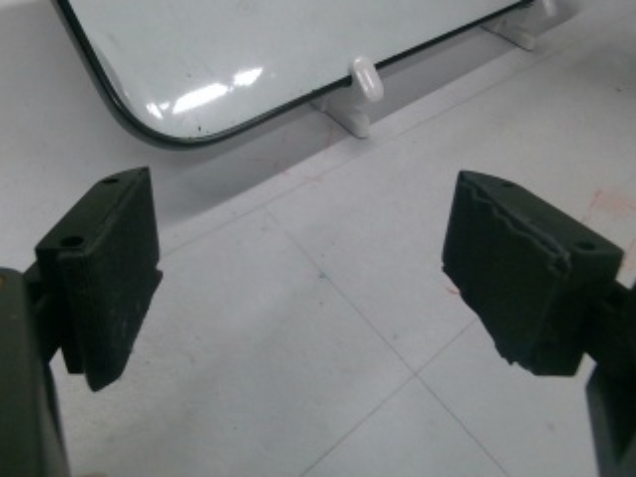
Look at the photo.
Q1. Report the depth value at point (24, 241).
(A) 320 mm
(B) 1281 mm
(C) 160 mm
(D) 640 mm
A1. C

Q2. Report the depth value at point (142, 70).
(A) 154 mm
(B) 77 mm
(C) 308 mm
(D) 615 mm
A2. A

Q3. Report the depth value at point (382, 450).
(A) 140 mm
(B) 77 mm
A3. A

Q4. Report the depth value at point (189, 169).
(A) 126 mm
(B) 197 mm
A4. B

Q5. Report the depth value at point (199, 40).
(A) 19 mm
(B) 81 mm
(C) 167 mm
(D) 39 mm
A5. C

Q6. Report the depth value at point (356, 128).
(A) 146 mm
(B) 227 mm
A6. B

